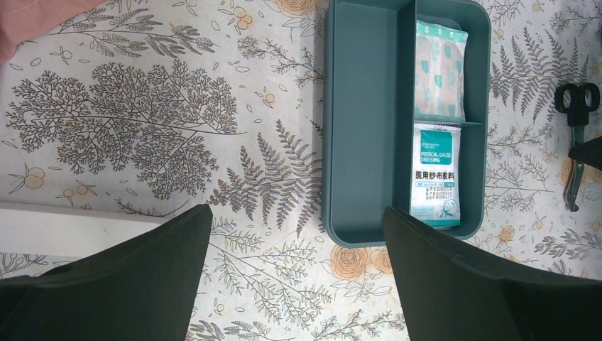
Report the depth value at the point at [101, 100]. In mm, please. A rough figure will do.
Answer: Approx. 222 mm.
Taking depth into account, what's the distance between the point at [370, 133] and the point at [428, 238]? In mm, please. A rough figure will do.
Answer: Approx. 189 mm.
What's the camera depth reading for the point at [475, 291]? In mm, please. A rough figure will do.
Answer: Approx. 71 mm.
